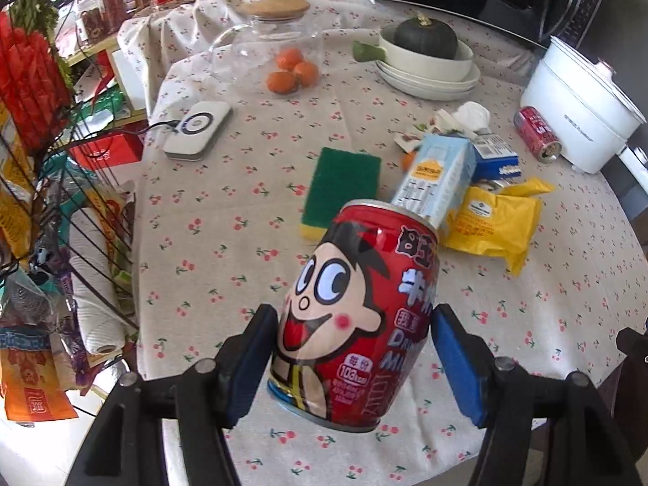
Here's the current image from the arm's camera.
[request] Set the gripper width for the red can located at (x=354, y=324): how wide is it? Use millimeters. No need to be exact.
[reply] 52 mm
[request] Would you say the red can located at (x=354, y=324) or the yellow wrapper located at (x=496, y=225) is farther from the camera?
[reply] The yellow wrapper
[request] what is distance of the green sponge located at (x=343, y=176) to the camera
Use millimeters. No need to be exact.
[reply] 244 mm
